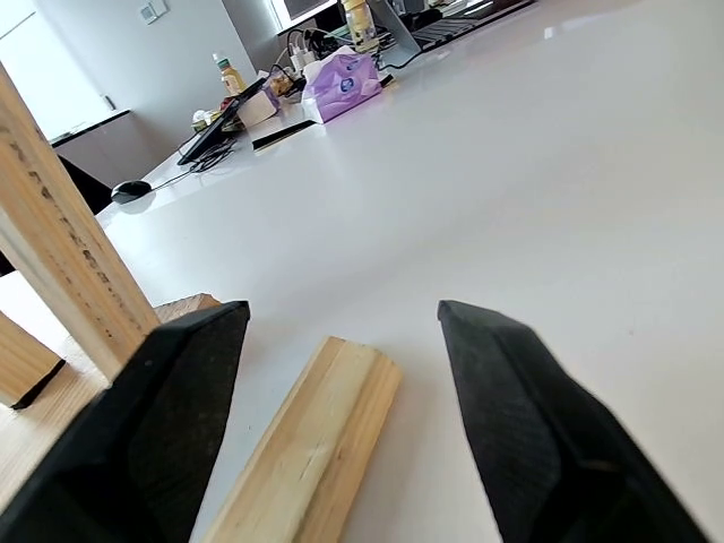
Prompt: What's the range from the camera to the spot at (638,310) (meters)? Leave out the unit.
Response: 0.127

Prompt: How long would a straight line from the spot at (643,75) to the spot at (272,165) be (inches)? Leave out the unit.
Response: 16.7

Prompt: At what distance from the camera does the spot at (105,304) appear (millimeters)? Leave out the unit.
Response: 165

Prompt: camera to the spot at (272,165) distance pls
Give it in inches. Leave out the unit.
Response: 20.1

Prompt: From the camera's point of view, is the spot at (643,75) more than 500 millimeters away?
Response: no

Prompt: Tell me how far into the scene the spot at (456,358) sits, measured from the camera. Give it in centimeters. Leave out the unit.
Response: 9.1

